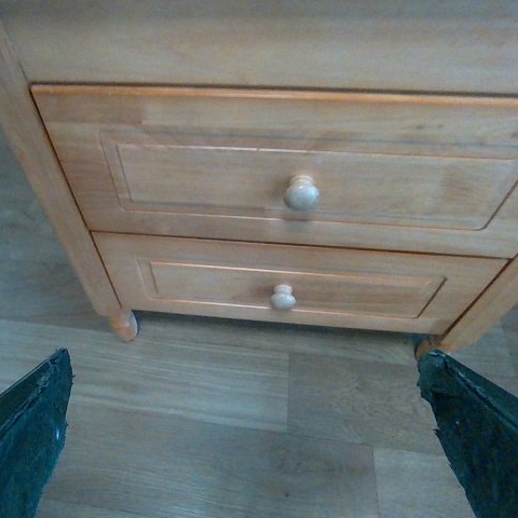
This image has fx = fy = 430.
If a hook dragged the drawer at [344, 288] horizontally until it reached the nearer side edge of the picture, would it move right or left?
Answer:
right
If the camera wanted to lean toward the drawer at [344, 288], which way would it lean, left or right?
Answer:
right
